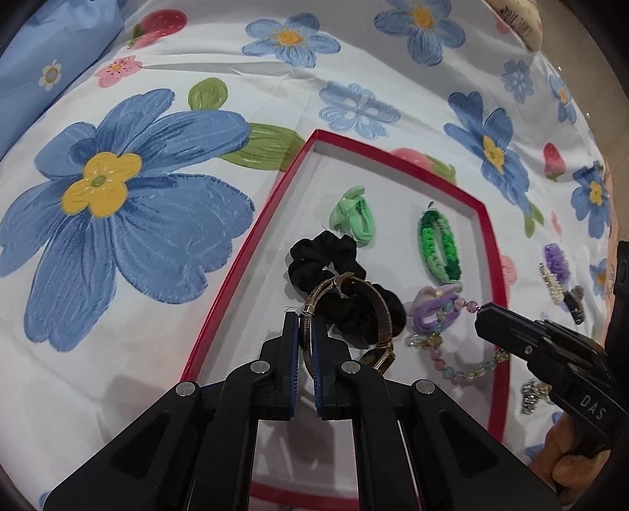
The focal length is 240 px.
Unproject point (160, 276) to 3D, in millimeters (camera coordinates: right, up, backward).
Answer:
(-89, -11, -133)

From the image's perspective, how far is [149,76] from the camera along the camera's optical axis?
0.206 metres

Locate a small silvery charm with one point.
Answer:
[531, 395]

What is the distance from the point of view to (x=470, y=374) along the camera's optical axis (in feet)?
0.468

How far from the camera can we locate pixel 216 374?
0.120 m

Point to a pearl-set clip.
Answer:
[554,281]

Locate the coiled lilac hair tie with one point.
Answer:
(433, 311)

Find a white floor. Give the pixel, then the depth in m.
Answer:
[269, 288], 0.153 m

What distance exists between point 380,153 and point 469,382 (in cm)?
23.0

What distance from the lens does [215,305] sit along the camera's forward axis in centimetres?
11.9

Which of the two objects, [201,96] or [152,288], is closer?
[152,288]

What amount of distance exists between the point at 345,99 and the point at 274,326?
291mm

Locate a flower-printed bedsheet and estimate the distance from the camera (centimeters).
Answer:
(118,197), 14.8 centimeters

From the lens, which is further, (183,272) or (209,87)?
(209,87)

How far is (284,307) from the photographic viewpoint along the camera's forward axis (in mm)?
150

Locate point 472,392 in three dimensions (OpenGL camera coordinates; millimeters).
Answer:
(135, -106, -137)

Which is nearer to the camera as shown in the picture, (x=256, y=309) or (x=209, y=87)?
(x=256, y=309)

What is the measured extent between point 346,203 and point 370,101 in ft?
0.651

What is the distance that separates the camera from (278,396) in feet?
0.223

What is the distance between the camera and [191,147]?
0.183 m

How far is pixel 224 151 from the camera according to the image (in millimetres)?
189

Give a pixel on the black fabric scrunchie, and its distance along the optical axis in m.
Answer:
(334,256), 0.160 m

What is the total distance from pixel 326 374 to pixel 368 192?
0.608 feet
